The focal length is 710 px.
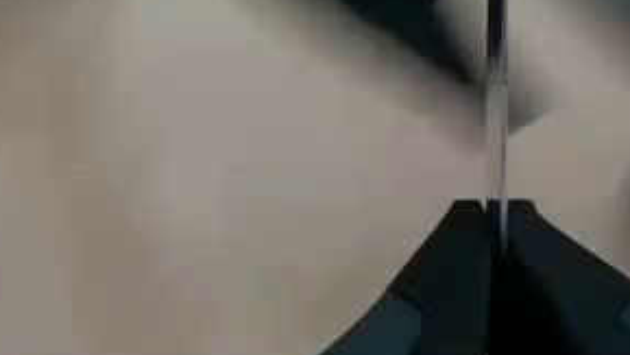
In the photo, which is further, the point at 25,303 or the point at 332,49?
the point at 332,49

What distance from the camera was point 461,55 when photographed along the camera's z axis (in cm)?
18.9

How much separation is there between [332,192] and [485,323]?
10.49 inches

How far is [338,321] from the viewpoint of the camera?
29.3 cm

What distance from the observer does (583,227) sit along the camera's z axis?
0.31 metres

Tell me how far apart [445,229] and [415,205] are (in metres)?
0.23

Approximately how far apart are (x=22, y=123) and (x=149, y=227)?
0.10 m

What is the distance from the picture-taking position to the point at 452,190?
0.33 meters

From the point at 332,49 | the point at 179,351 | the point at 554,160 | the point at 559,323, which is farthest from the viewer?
the point at 332,49

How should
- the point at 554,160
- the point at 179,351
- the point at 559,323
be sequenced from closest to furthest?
1. the point at 559,323
2. the point at 179,351
3. the point at 554,160

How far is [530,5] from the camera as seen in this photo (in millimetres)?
418

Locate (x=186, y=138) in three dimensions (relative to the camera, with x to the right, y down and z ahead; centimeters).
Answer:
(-6.1, -2.0, 36.1)

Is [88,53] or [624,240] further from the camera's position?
[88,53]

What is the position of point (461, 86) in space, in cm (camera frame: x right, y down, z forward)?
(4.0, -2.5, 19.0)

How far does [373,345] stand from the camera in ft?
0.21

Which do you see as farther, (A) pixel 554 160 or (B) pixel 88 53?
(B) pixel 88 53

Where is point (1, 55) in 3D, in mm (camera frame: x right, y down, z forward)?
(-167, -67, 407)

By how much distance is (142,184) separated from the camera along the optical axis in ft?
1.13

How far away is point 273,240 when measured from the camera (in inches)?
12.58

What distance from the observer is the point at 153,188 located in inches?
13.48

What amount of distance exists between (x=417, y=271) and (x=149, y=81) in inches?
12.94

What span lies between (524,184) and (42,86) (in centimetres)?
25.3

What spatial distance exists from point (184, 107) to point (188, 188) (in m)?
0.05
